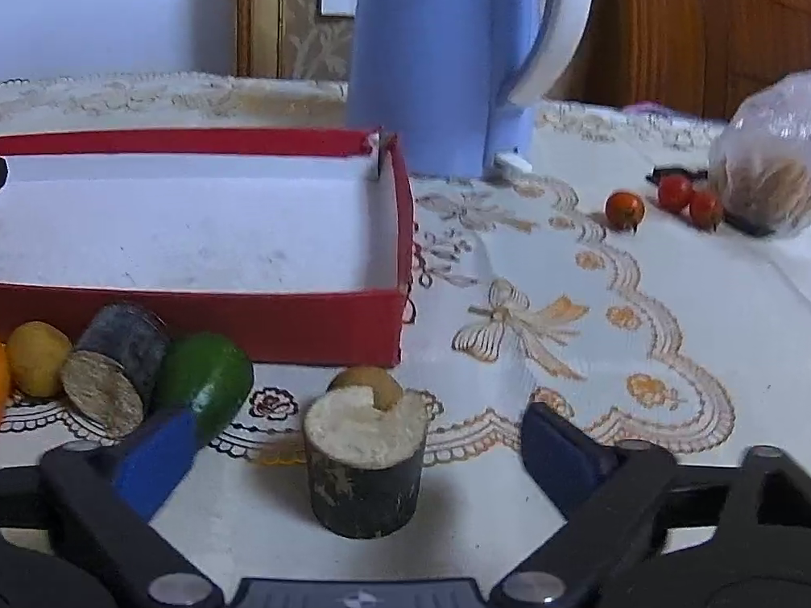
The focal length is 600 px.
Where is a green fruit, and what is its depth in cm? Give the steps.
Pixel: (205, 372)
Edges: (164, 356), (238, 409)
Apparent span = √((238 − 164)² + (409 − 356)²) = 91 px
Physical span ≈ 3.0 cm
Distance from the camera = focal length × physical span ÷ apparent span = 600 × 3.0 ÷ 91 = 19.8 cm
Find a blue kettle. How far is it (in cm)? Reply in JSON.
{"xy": [456, 52], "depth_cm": 38.0}
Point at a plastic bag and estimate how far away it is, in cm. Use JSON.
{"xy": [778, 165], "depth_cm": 32.6}
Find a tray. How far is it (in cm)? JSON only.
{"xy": [277, 241], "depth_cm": 31.6}
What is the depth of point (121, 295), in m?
0.206
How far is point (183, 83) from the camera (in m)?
0.643
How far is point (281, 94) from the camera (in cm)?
60.6
